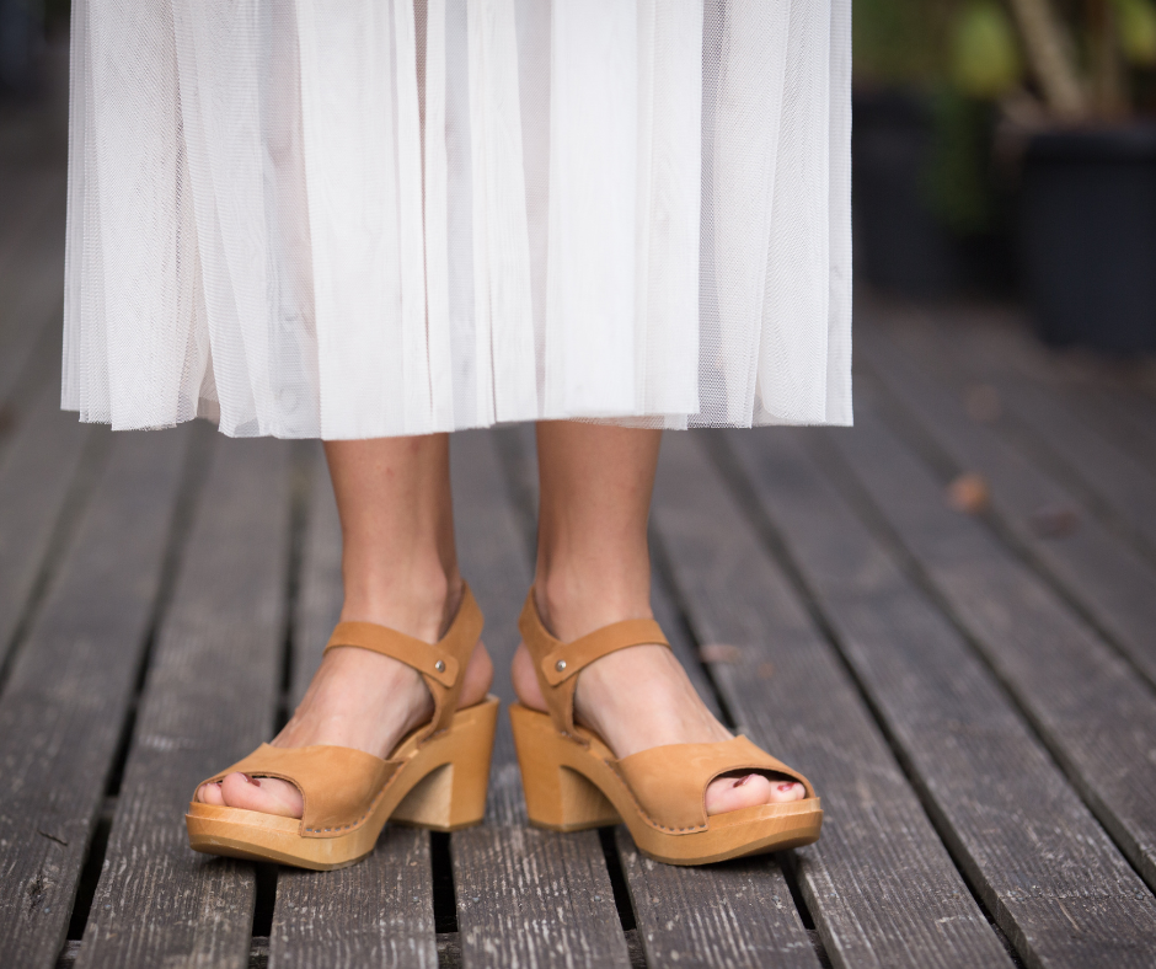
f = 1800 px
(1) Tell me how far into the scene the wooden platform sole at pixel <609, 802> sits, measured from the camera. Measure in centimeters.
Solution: 109.9 centimeters
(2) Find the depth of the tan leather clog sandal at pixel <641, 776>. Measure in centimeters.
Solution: 103.6 centimeters
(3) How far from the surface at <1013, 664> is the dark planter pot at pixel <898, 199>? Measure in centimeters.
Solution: 163.9 centimeters
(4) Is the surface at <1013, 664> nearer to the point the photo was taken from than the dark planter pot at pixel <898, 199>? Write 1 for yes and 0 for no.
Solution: 1
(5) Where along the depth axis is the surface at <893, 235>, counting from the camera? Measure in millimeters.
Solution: 2902 millimeters
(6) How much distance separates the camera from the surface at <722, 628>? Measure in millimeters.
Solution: 1401 millimeters
